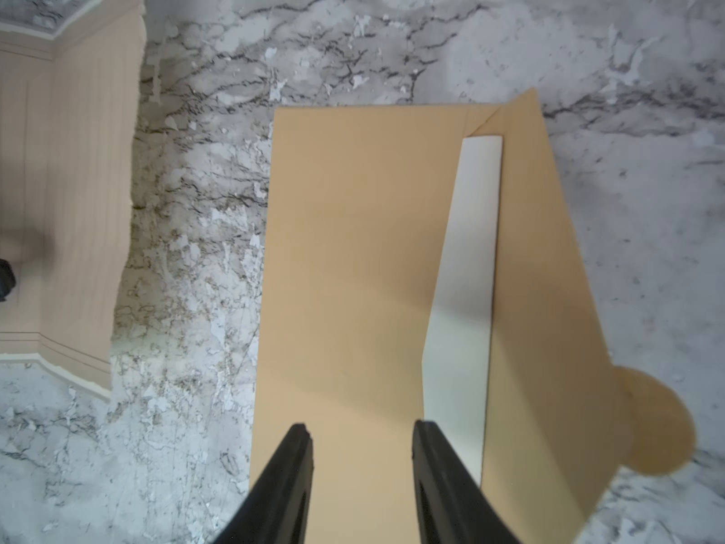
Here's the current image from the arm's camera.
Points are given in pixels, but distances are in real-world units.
[INFO] dist the point at (181,89) to the point at (162,274): 95 mm
[INFO] the point at (162,274) depth estimate: 165 mm
[INFO] distant one of the envelope at (352,259), the point at (181,89): The point at (181,89)
[INFO] distance camera to the point at (384,228): 140 mm
[INFO] true distance the point at (504,165) to the envelope at (352,259): 75 mm
[INFO] Euclidean the point at (490,400)–the point at (330,458): 77 mm
[INFO] depth of the point at (490,400): 130 mm
[INFO] the point at (369,505) observed depth: 141 mm
